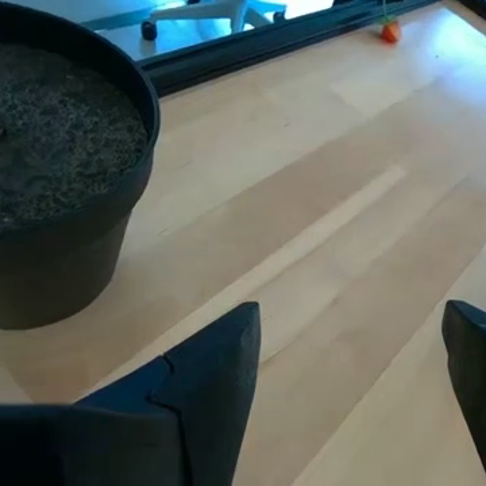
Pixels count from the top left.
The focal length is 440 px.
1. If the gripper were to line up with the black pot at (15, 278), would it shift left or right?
left
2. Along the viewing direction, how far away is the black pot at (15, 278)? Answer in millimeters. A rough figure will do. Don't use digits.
one hundred fifty-three millimetres
